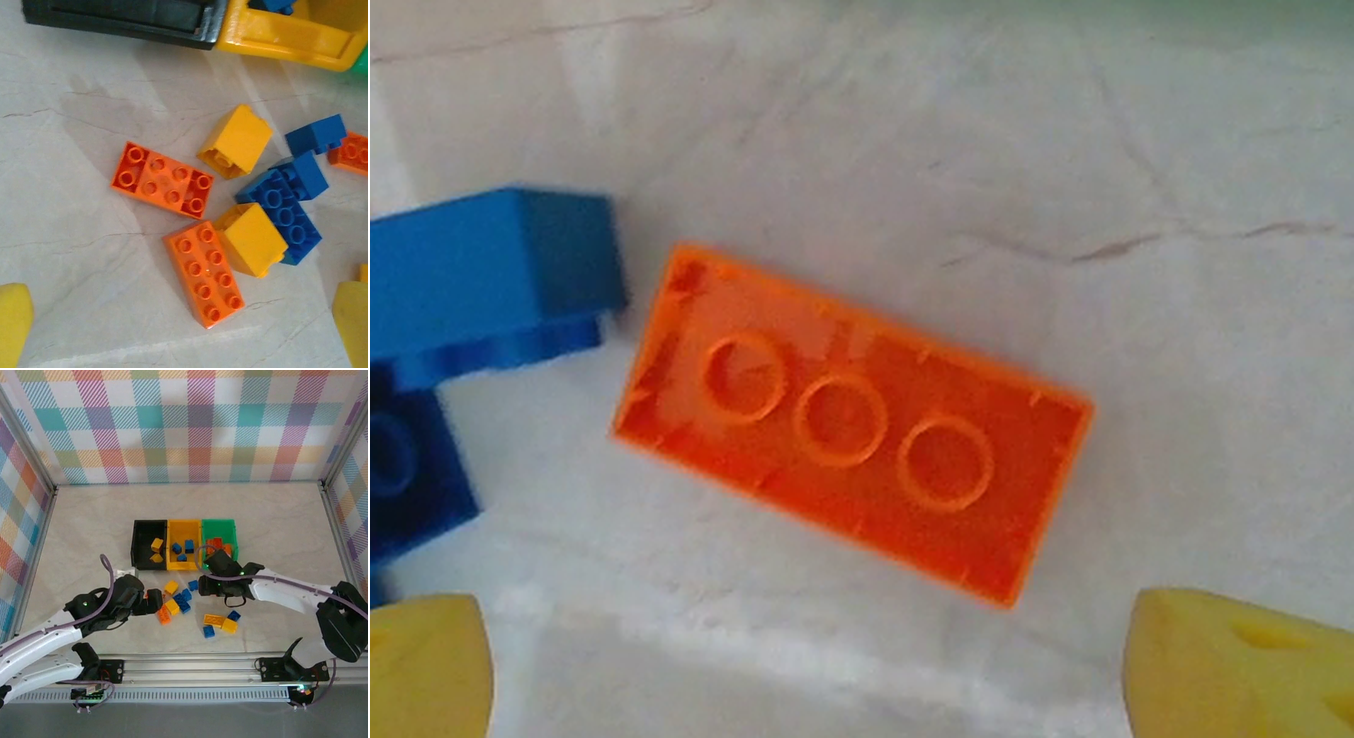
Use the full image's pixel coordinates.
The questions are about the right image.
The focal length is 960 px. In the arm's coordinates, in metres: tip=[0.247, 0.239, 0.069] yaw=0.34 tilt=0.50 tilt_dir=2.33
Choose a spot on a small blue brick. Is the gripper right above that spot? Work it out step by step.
Small blue brick: pixel (472, 280)
Spot straight below the gripper: (870, 527)
Error right in the image ≈ -0.051 m
Error up in the image ≈ 0.035 m
Image right, in the arm's axes = (cos(yaw), sin(yaw)) = (cos(0.34), sin(0.34)) = (0.943, 0.333)
Image up, in the arm's axes = (-sin(yaw), cos(yaw)) = (-0.333, 0.943)
Move = error right · image right + error up · image up = -0.051 · (0.943, 0.333) + 0.035 · (-0.333, 0.943) = (-0.060, 0.016) m
New position = tip + move = (0.247, 0.239) + (-0.060, 0.016) = (0.187, 0.255) m
Length of the move = √((-0.060)² + 0.016²) = 0.062 m
Lined up (within 0.02 m)? 0.062 ≥ 0.02, so no
